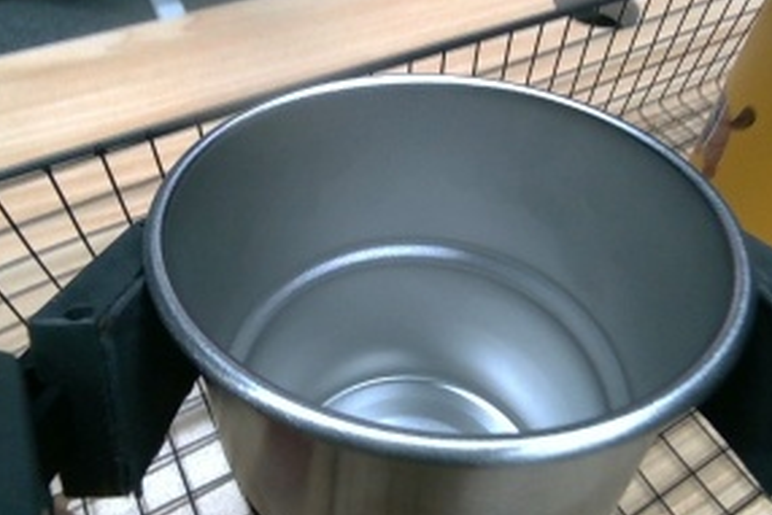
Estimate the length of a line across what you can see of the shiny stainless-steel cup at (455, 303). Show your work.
Real size ~ 6.6 cm
Edge pixels: (157, 303), (746, 303)
Apparent size = 746 - 157 = 589 px
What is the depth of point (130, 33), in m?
0.304
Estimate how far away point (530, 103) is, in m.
0.095
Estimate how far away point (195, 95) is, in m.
0.273
